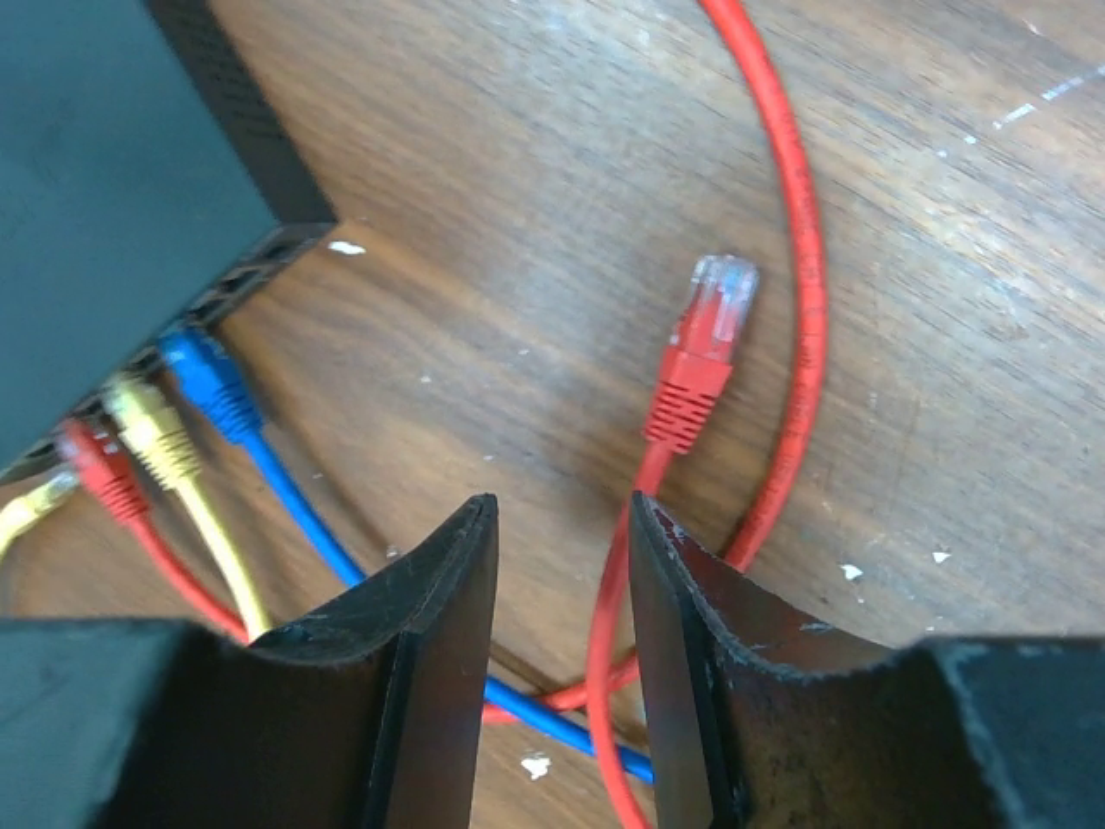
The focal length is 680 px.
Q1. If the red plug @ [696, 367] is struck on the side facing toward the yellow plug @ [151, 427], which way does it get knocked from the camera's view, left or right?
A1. right

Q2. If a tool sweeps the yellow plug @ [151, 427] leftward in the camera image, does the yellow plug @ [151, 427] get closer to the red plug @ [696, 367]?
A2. no

